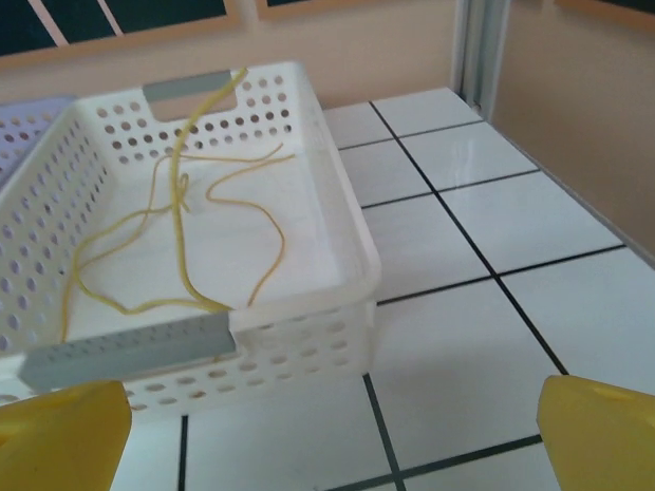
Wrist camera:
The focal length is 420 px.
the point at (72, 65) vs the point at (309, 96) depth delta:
10.2 centimeters
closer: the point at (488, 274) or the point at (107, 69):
the point at (488, 274)
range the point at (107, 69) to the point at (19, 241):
25.1 centimeters
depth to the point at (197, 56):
43.8 centimeters
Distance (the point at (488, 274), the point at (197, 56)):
36.6 centimeters
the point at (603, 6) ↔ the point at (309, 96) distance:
24.5 centimeters
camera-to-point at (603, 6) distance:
32.9 centimeters
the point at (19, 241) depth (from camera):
25.5 centimeters
